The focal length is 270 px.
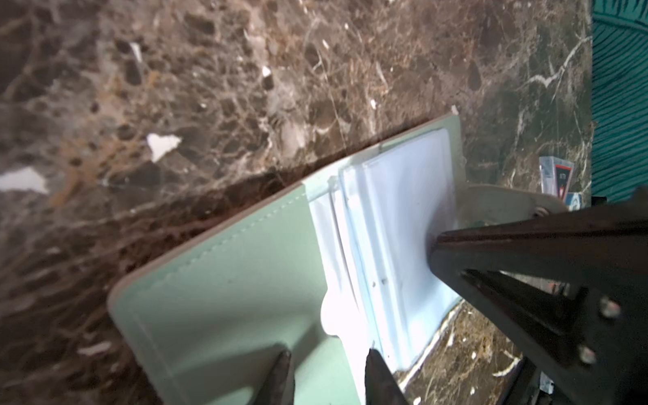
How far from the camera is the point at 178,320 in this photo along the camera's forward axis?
0.075 metres

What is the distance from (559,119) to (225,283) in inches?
13.44

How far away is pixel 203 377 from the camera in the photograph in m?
0.080

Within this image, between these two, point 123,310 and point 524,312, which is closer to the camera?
point 123,310

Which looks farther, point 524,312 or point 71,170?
point 524,312

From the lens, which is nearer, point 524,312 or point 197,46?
point 197,46

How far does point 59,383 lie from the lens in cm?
6.5

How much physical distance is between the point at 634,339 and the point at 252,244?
5.01 inches

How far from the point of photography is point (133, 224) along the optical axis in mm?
72

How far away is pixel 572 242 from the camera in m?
0.101

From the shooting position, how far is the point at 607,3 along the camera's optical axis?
0.357 m

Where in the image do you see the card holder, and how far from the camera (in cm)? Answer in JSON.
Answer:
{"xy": [219, 289], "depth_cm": 8.0}

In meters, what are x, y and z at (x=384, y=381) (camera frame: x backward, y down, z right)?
(-0.075, 0.047, 0.017)

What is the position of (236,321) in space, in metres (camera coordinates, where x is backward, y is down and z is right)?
(-0.084, 0.034, -0.027)

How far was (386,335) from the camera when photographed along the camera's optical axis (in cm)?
12.9

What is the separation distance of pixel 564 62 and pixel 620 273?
0.905 feet

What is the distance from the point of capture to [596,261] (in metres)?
0.090

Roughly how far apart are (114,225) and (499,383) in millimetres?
291
